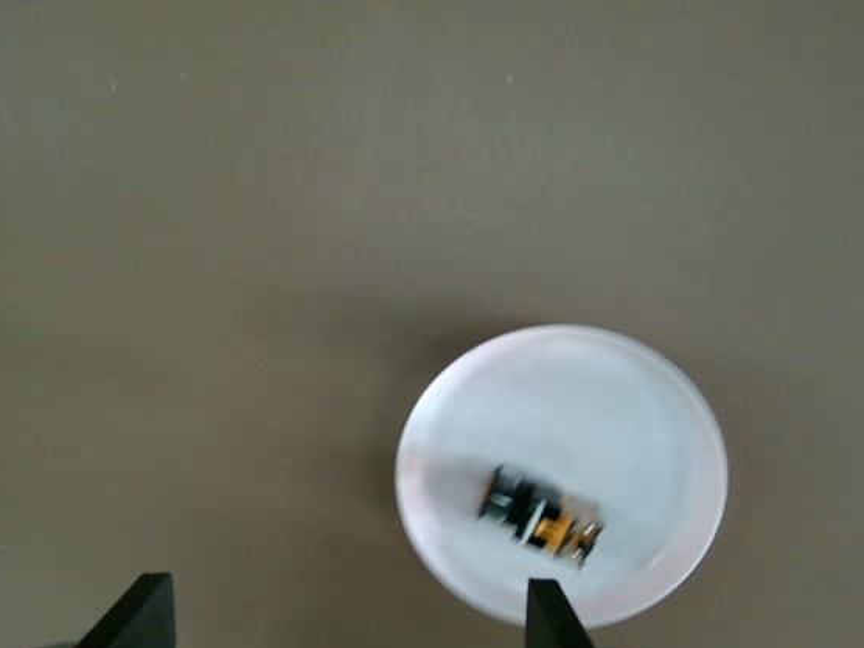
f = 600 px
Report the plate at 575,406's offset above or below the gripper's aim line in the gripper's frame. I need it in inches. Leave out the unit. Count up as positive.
0.7
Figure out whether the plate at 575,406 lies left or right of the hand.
right
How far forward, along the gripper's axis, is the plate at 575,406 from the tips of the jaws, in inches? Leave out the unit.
7.4
